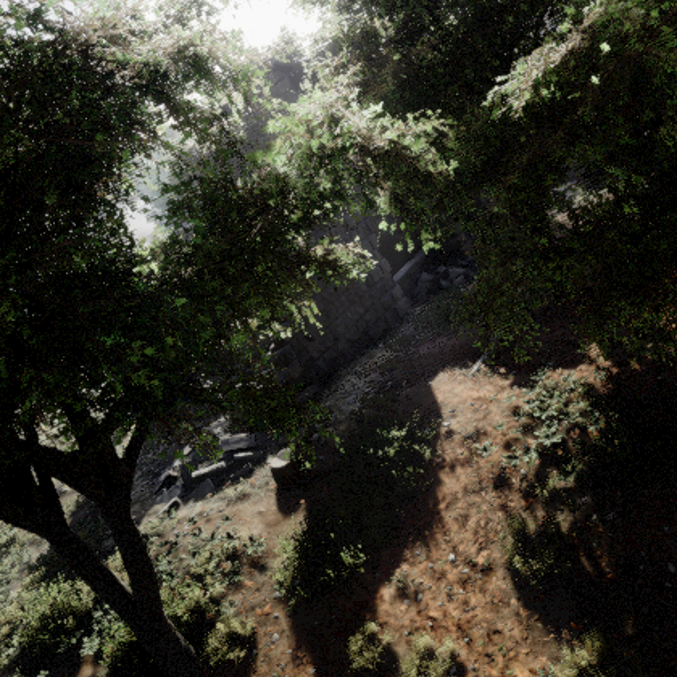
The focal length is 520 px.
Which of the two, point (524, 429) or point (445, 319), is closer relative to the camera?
point (524, 429)

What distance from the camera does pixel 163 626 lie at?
6.55 m

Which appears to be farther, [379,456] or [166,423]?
[379,456]

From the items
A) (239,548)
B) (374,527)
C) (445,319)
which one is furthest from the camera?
(445,319)

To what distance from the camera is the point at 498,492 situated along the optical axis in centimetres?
734

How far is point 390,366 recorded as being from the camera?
1137 centimetres

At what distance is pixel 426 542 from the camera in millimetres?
7220

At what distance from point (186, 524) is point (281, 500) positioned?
193 cm

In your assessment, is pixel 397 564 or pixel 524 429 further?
pixel 524 429

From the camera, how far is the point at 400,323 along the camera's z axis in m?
15.0

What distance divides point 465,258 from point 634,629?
50.3ft

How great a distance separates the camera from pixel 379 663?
5.94m

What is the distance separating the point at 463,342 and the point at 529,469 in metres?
4.35

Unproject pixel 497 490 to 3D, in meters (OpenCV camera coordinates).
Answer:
(2.38, 2.30, 7.38)

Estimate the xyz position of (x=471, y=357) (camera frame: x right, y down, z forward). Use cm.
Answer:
(285, 44, 1074)

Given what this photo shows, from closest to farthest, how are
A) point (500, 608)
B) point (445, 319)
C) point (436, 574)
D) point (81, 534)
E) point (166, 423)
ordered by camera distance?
point (166, 423)
point (500, 608)
point (436, 574)
point (81, 534)
point (445, 319)

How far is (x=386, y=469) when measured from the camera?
8232 mm

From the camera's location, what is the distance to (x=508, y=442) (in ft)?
26.2

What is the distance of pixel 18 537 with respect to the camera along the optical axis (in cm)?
1151

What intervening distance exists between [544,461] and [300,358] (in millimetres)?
6366

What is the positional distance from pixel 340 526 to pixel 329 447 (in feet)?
9.64

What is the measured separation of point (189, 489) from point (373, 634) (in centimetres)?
569

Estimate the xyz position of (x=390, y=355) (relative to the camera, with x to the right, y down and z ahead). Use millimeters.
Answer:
(1268, 451, 12061)
